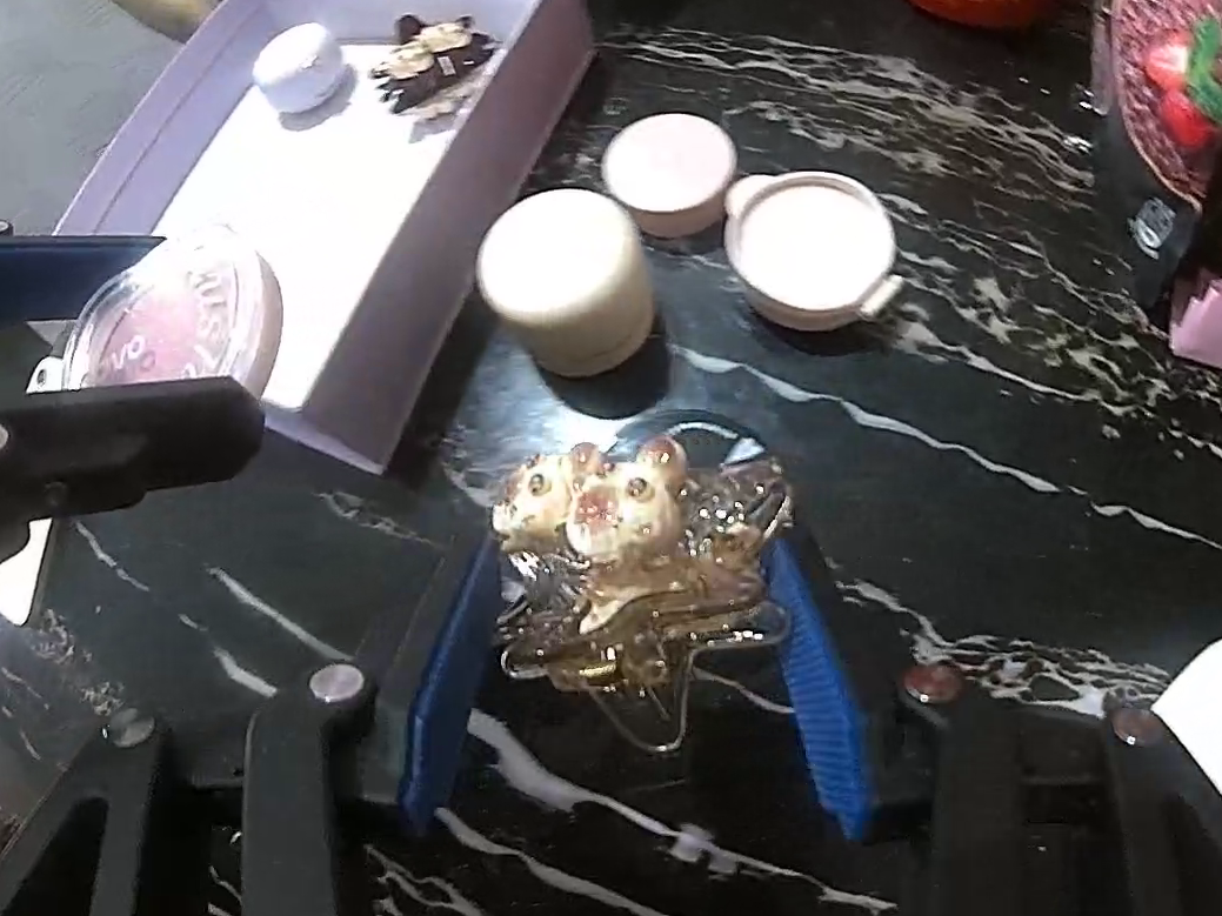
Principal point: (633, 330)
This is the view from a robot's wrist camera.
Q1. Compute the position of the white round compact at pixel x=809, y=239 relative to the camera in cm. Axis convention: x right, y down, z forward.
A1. (6.4, -4.2, 24.9)

